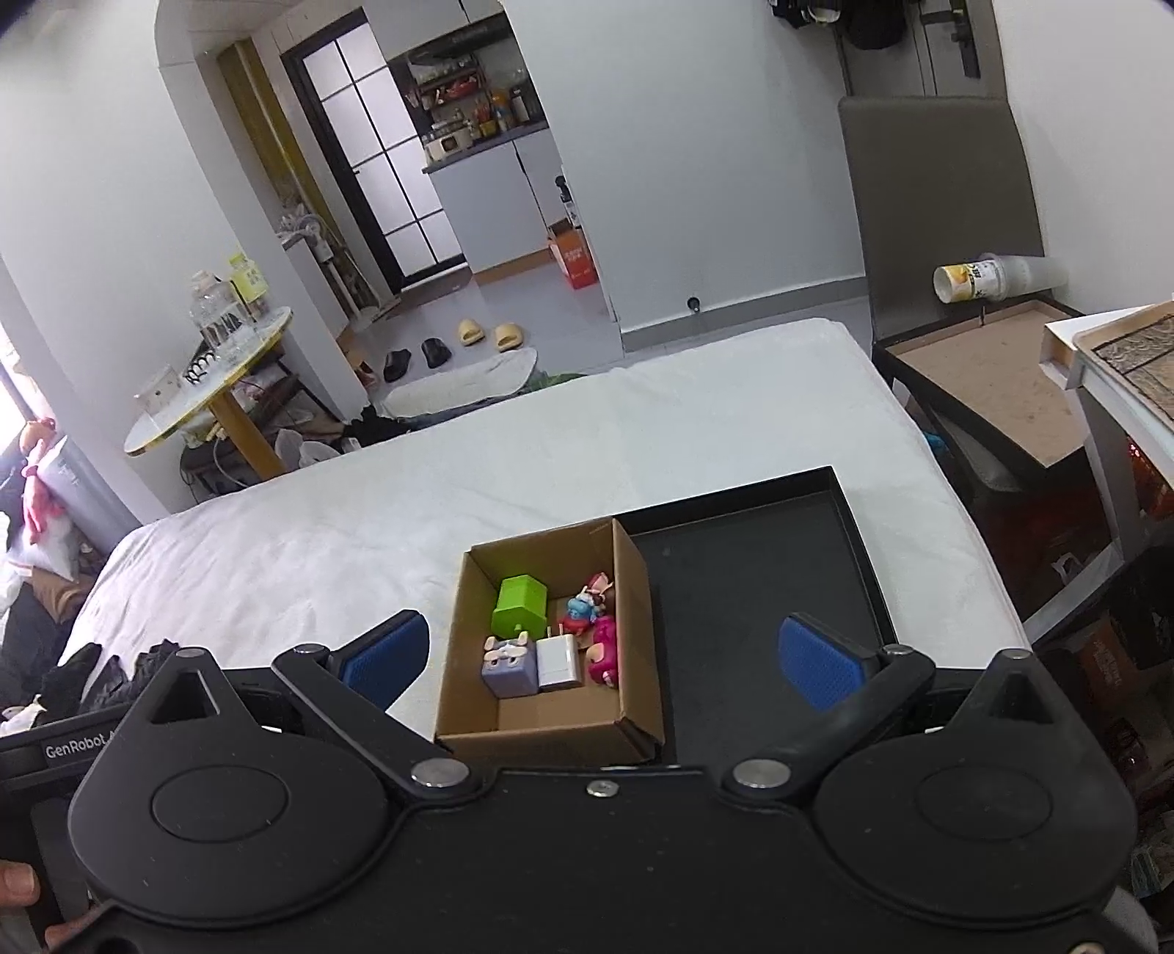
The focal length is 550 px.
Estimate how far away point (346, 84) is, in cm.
226.5
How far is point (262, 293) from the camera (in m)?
1.01
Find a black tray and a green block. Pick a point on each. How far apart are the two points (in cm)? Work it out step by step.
Black tray: at (735, 561), depth ≈ 50.2 cm
Green block: at (519, 610), depth ≈ 47.0 cm
Offset in the image plane ≈ 20.2 cm
Depth offset = 50.2 − 47.0 = 3.2 cm
Total distance = √(offset in the image plane² + depth offset²) = √(20.2² + 3.2²) = 20.5 cm
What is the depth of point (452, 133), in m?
2.21
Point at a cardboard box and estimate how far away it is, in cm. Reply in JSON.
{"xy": [569, 246], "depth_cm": 214.3}
